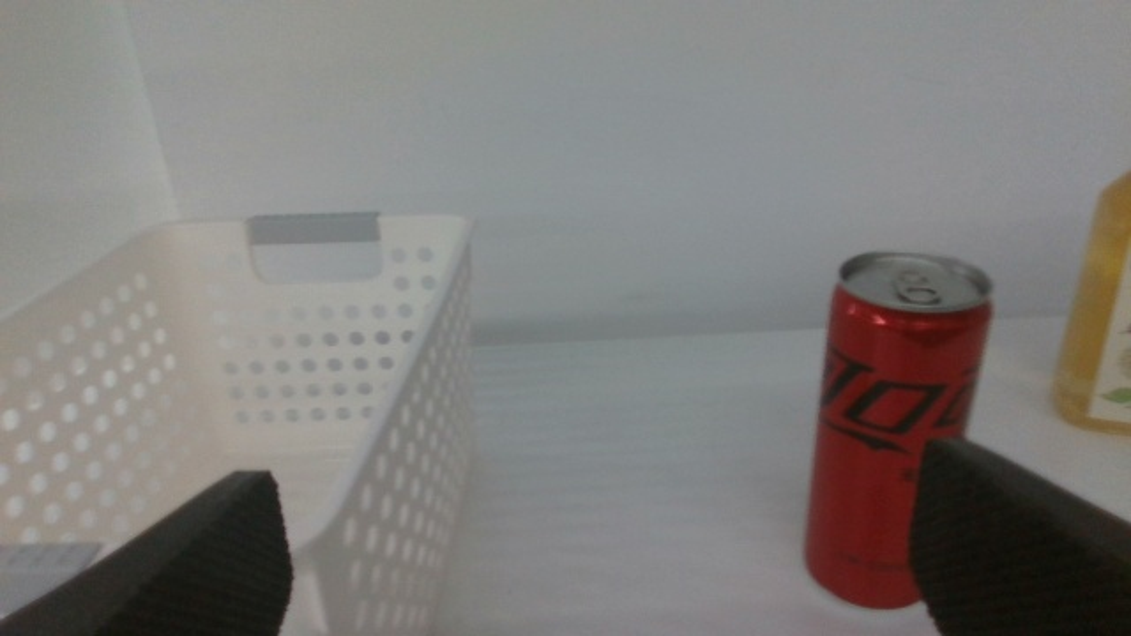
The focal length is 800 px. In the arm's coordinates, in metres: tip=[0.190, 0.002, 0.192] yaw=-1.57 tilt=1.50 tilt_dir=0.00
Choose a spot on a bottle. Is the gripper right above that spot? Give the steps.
Bottle: pixel (1093, 368)
Where the gripper would land: below the image
Offset right in the image ~ 0.279 m
Offset up in the image ~ 0.283 m
Image right, in the arm's axes = (cos(yaw), sin(yaw)) = (cos(-1.57), sin(-1.57)) = (0.001, -1.000)
Image up, in the arm's axes = (-sin(yaw), cos(yaw)) = (1.000, 0.001)
Move = offset right * image right + offset up * image up = 0.279 * (0.001, -1.000) + 0.283 * (1.000, 0.001) = (0.283, -0.279) m
Target = tip + move = (0.190, 0.002) + (0.283, -0.279) = (0.473, -0.277) m
Distance to move = sqrt(0.283**2 + (-0.279)**2) = 0.397 m
Lined up (within 0.02 m)? 0.397 >= 0.02, so no
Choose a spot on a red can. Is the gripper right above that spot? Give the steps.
Red can: pixel (909, 317)
Where the gripper would land: below the image
Offset right in the image ~ 0.115 m
Offset up in the image ~ 0.158 m
Image right, in the arm's axes = (cos(yaw), sin(yaw)) = (cos(-1.57), sin(-1.57)) = (0.001, -1.000)
Image up, in the arm's axes = (-sin(yaw), cos(yaw)) = (1.000, 0.001)
Move = offset right * image right + offset up * image up = 0.115 * (0.001, -1.000) + 0.158 * (1.000, 0.001) = (0.158, -0.115) m
Target = tip + move = (0.190, 0.002) + (0.158, -0.115) = (0.348, -0.113) m
Distance to move = sqrt(0.158**2 + (-0.115)**2) = 0.195 m
Lined up (within 0.02 m)? 0.195 >= 0.02, so no
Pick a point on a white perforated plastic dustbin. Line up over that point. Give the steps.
White perforated plastic dustbin: pixel (250, 345)
Where the gripper would land: below the image
Offset right in the image ~ -0.185 m
Offset up in the image ~ 0.307 m
Image right, in the arm's axes = (cos(yaw), sin(yaw)) = (cos(-1.57), sin(-1.57)) = (0.001, -1.000)
Image up, in the arm's axes = (-sin(yaw), cos(yaw)) = (1.000, 0.001)
Move = offset right * image right + offset up * image up = -0.185 * (0.001, -1.000) + 0.307 * (1.000, 0.001) = (0.307, 0.185) m
Target = tip + move = (0.190, 0.002) + (0.307, 0.185) = (0.497, 0.187) m
Distance to move = sqrt(0.307**2 + 0.185**2) = 0.358 m
Lined up already (within 0.02 m)? 0.358 >= 0.02, so no
